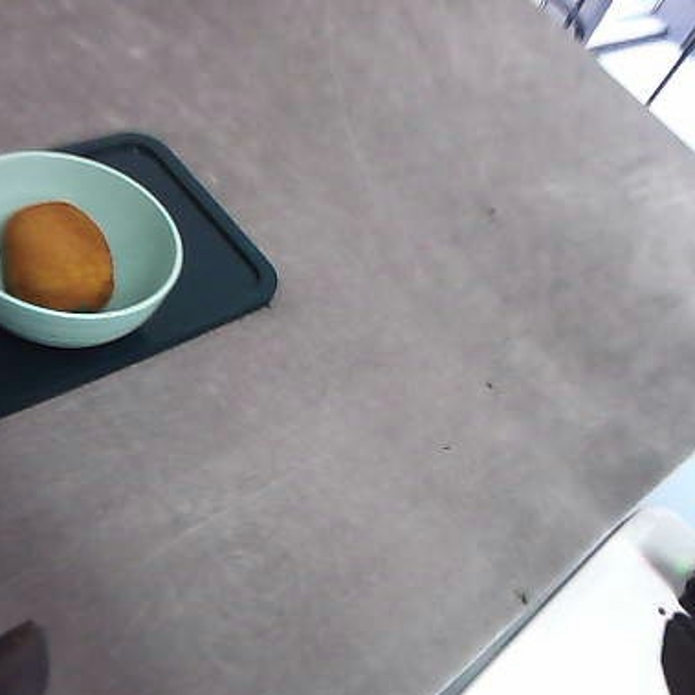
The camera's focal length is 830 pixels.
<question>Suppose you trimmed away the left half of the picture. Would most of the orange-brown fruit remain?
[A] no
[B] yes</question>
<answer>[A] no</answer>
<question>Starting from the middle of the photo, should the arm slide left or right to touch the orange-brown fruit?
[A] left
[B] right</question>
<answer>[A] left</answer>
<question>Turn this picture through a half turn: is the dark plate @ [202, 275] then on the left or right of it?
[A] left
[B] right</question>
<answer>[B] right</answer>
